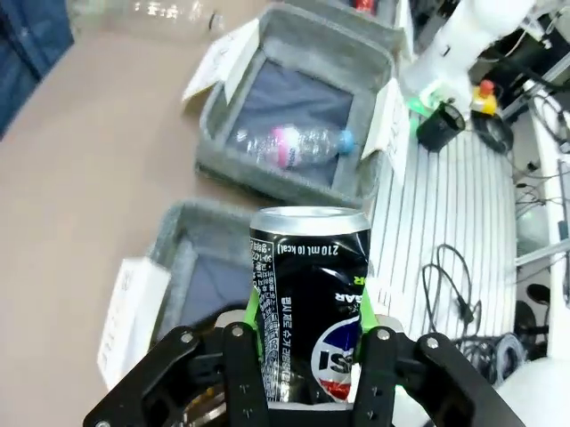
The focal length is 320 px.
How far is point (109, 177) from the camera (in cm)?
39.9
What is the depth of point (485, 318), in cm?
44.6
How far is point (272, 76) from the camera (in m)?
0.506
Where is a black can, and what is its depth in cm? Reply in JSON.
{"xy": [309, 297], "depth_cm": 12.1}
